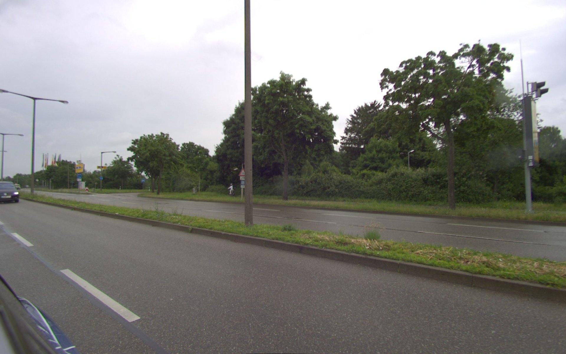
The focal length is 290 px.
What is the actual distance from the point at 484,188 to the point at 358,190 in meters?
9.17

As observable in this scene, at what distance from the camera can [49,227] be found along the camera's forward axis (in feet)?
33.3

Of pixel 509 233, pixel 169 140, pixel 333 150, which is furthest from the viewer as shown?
pixel 169 140

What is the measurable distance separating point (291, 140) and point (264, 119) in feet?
11.3

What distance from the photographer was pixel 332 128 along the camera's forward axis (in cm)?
2295

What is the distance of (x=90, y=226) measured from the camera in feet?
34.1

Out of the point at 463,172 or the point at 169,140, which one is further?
the point at 169,140

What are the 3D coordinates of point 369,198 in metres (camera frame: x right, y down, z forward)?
(7.79, 1.91, 25.10)

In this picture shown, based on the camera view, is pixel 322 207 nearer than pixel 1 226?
No

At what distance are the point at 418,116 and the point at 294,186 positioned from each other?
56.7 ft

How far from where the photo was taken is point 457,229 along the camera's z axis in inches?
403

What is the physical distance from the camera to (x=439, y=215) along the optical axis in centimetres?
1533

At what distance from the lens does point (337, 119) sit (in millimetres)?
26747

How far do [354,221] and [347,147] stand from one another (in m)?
42.3

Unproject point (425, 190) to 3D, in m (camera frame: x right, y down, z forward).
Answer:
(11.42, 1.08, 22.84)

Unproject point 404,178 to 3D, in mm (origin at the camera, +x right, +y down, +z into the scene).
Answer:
(10212, 240, 23918)

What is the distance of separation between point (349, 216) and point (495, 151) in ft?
52.6

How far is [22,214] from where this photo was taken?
15.3m

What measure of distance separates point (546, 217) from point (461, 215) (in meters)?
3.16

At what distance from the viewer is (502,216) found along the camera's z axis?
13789mm

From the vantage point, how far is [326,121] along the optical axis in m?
24.1

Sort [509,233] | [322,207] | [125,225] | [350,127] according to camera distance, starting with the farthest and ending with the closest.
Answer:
1. [350,127]
2. [322,207]
3. [125,225]
4. [509,233]

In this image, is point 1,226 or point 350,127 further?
point 350,127
